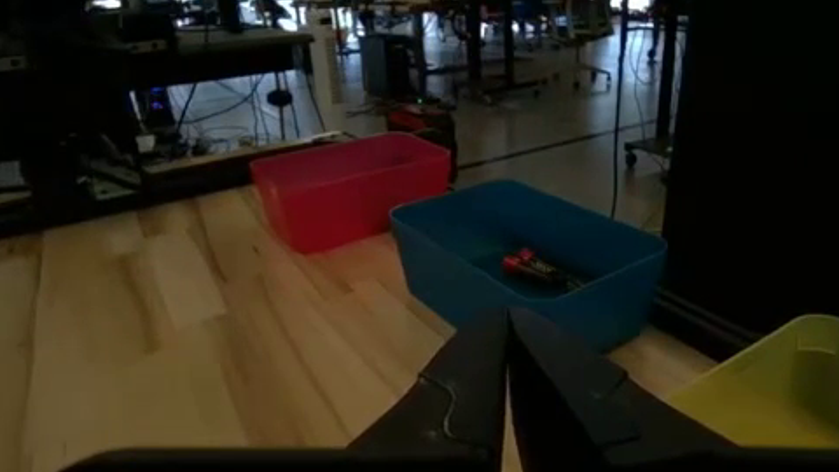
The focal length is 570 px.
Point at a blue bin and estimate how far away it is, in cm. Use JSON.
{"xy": [457, 229], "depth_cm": 49.2}
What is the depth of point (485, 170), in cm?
315.8
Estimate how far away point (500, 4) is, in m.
4.411
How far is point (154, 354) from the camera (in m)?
0.403
